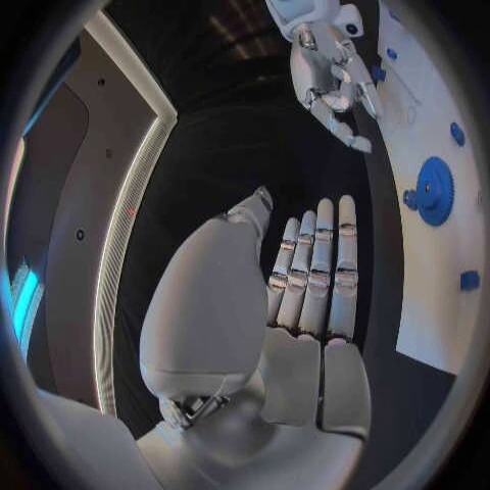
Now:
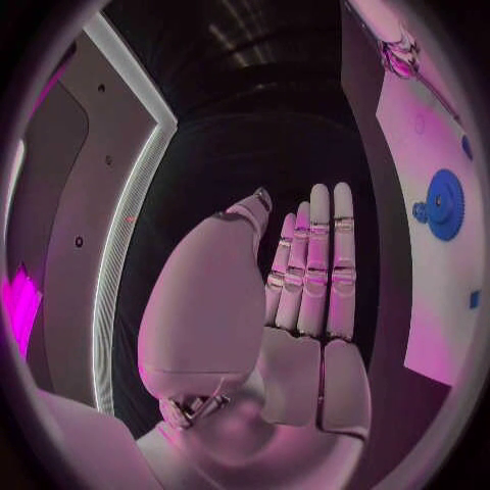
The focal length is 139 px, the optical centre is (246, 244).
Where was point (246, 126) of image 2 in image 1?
[246, 118]
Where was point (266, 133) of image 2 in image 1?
[267, 125]
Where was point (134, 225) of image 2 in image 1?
[134, 217]
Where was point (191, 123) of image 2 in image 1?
[191, 115]
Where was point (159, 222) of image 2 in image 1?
[160, 213]
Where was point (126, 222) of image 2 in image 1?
[125, 215]
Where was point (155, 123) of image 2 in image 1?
[155, 115]
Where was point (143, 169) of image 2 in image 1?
[143, 162]
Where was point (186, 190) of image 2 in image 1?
[186, 182]
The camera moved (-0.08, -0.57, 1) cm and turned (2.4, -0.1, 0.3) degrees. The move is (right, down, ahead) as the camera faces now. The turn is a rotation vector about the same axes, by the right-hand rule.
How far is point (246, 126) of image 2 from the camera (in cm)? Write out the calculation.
Match in image 1: (246, 118)
Lens distortion: too large to triangulate
Depth: about 86.9 cm
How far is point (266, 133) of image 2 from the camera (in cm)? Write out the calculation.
Match in image 1: (267, 125)
Lens distortion: too large to triangulate
Depth: about 77.8 cm
